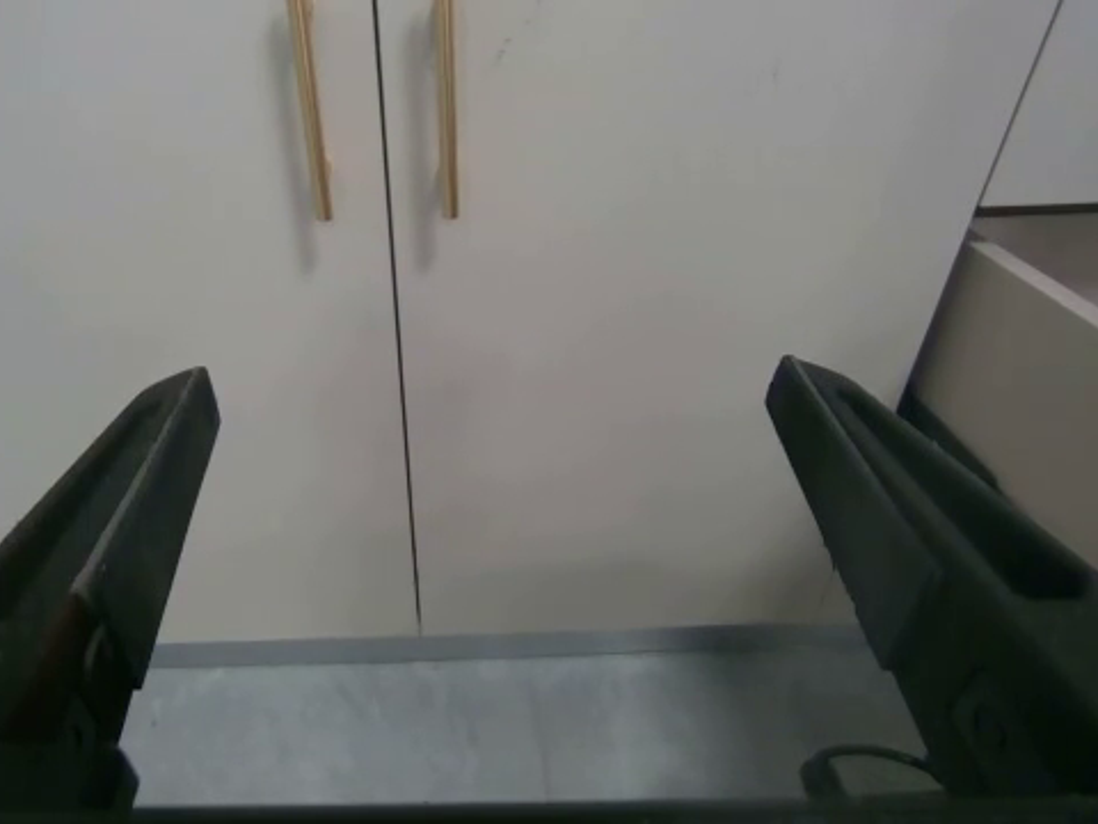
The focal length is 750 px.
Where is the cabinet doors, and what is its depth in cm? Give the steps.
Position in the image: (673, 342)
Edges: (403, 315), (929, 315)
Apparent span = 929 − 403 = 526 px
Physical span ≈ 39.9 cm
Distance from the camera = focal length × physical span ÷ apparent span = 750 × 39.9 ÷ 526 = 56.9 cm
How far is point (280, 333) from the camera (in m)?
0.559
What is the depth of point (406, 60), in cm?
44.9
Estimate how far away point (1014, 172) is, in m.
0.499
